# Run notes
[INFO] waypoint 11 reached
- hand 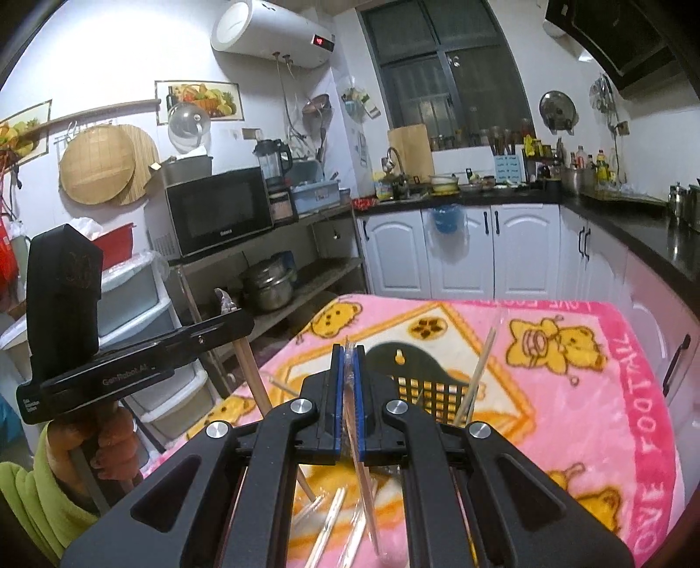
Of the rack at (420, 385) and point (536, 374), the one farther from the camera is point (536, 374).
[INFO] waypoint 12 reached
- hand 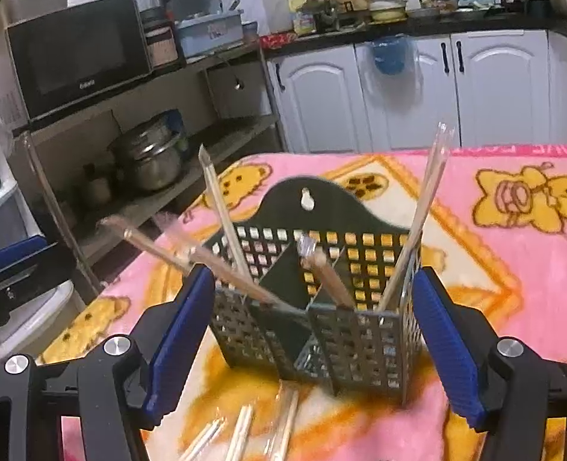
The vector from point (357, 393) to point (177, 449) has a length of 6.4 in.
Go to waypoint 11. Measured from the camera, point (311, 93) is 66.3 in away.
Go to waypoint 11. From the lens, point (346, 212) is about 66.4 in away.
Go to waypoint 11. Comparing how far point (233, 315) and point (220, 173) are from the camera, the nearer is point (233, 315).
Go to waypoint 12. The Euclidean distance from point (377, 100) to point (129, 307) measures 54.0 in.
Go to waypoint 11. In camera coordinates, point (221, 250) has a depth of 35.7 in.
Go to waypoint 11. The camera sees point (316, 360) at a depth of 21.8 in.
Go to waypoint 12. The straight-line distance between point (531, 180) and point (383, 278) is 13.7 in.
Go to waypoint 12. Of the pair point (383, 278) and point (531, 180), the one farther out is point (531, 180).
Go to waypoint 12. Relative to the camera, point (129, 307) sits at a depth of 18.2 in.
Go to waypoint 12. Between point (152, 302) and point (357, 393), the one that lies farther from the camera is point (152, 302).
